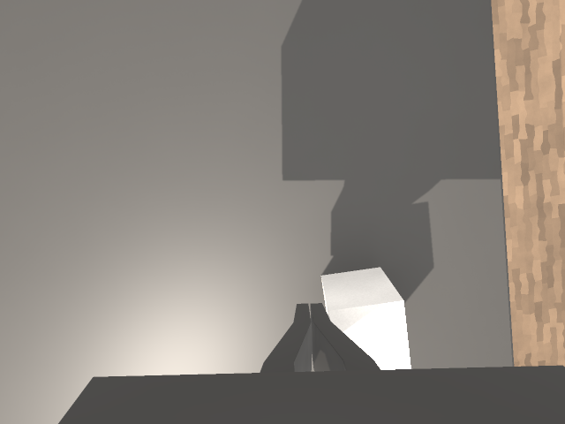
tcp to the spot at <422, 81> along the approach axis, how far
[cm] ~4.5 centimetres
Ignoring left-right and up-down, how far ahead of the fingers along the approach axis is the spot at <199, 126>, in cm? ~4.7 centimetres
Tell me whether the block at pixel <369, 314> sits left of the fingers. No
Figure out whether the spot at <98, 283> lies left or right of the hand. Left
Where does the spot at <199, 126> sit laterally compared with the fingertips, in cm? 5.7 centimetres left
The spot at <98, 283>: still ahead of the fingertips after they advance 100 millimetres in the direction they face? No
